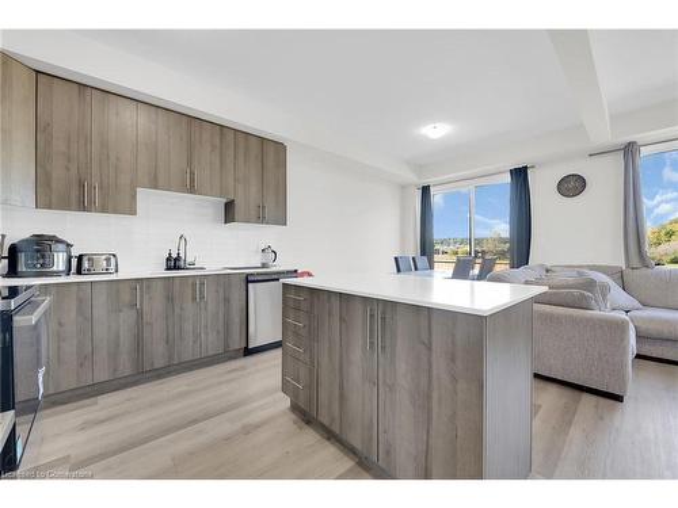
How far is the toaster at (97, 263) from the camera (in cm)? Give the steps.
Edges: (76, 264), (118, 263)
Actual span ~ 34.5 cm
Span in pixels = sqrt((118 - 76)**2 + (264 - 263)**2) = 42 px
Focal length ~ 300 px
Distance = focal length * actual span / span in pixels = 300 * 34.5 / 42 = 246.4 cm
